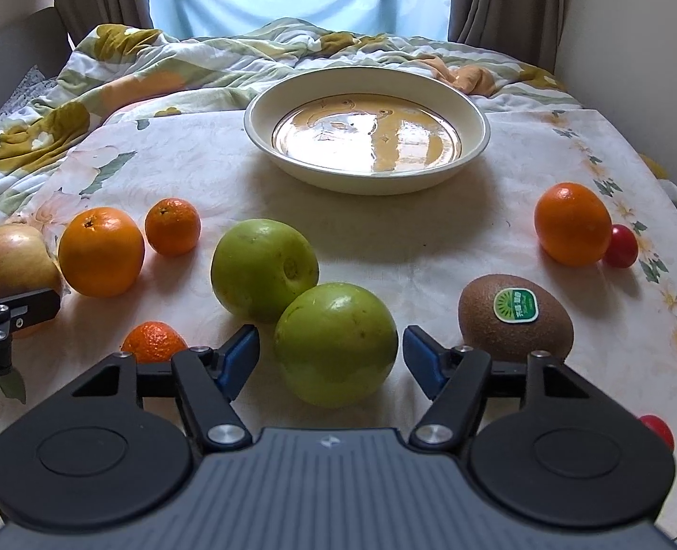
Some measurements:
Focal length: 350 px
What distance separates the point at (345,154) from the camera in mm? Format: JSON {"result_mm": 261}
Compute the depth of the point at (258,23) in camera coordinates. (Unit: mm) Format: JSON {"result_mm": 1185}
Give me the depth of the point at (69,171). (Unit: mm) Format: JSON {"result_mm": 275}
Depth difference? the point at (82,90) vs. the point at (360,372). (Unit: mm) Format: JSON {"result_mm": 606}
Do you think the point at (269,109) or the point at (558,126) is closer to the camera? Format: JSON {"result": "point at (269,109)"}
